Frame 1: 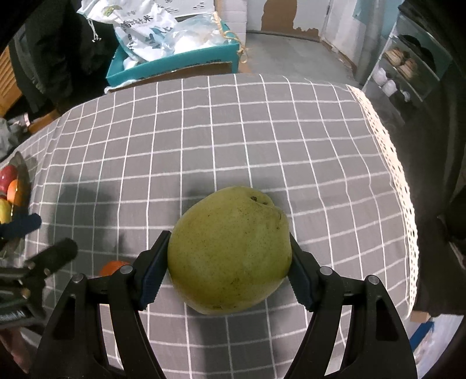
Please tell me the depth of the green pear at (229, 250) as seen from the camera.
The camera's distance to the green pear at (229, 250) comes out to 7.1 cm.
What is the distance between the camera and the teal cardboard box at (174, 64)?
The teal cardboard box at (174, 64) sits 35.0 cm from the camera.
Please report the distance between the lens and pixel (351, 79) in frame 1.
Seen from the camera, pixel (351, 79) in frame 1 lies at a depth of 86.9 cm.
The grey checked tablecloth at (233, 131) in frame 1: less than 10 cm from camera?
No.
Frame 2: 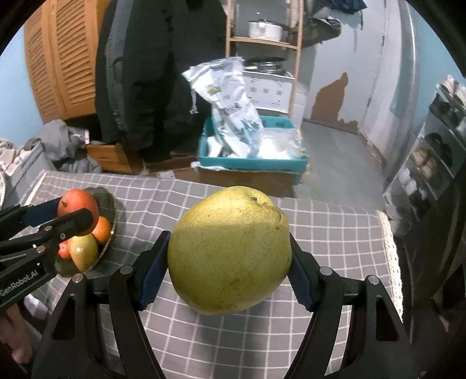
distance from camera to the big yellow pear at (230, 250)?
The camera's distance to the big yellow pear at (230, 250) comes out to 7.2 cm.
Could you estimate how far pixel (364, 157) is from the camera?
Seen from the camera, pixel (364, 157) lies at a depth of 119.6 cm.
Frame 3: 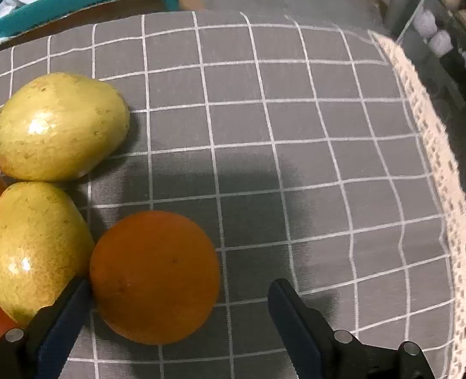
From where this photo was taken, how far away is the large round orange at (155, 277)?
Along the camera's viewing axis, the large round orange at (155, 277) is 9.2 cm out.
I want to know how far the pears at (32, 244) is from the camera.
The camera sees the pears at (32, 244) at a depth of 8.8 cm.
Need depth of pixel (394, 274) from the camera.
Looking through the camera, pixel (394, 274) is about 14.8 cm away.
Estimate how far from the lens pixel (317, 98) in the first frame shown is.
The distance from the camera to pixel (317, 98) in the first frame shown is 22.7 cm.
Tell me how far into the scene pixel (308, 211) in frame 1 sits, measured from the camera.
Along the camera's viewing axis, pixel (308, 211) in frame 1 is 18.7 cm out.
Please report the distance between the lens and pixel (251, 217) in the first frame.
Looking through the camera, pixel (251, 217) in the first frame is about 7.6 cm away.
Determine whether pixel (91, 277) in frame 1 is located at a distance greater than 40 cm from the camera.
No.
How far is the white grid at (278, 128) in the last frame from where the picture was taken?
The distance from the camera to the white grid at (278, 128) in the last frame is 17.8 cm.
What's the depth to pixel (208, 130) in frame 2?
Looking through the camera, pixel (208, 130) in frame 2 is about 66.5 cm away.
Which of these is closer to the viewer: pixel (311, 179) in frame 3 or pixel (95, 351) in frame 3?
Between pixel (311, 179) in frame 3 and pixel (95, 351) in frame 3, the one that comes first in depth is pixel (95, 351) in frame 3.
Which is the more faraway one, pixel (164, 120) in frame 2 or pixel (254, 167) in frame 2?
As for pixel (164, 120) in frame 2 and pixel (254, 167) in frame 2, the farther away is pixel (164, 120) in frame 2.
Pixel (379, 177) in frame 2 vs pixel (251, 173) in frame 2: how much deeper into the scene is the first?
Along the depth axis, pixel (379, 177) in frame 2 lies beyond pixel (251, 173) in frame 2 by 45.9 cm.
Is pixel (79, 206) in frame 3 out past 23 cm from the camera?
No.
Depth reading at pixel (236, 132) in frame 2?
Measured from the camera, pixel (236, 132) in frame 2 is 58.2 cm away.
